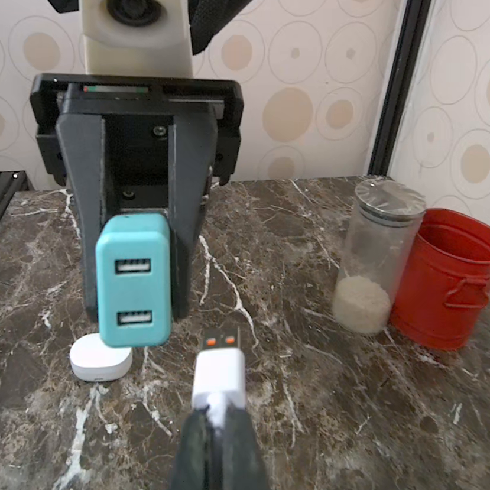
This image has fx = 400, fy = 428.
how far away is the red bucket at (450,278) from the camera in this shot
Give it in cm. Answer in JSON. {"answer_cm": 39.9}
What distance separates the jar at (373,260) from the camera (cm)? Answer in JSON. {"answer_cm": 41.1}
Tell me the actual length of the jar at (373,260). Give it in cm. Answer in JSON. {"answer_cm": 16.2}
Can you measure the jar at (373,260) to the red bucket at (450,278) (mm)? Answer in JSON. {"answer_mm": 75}
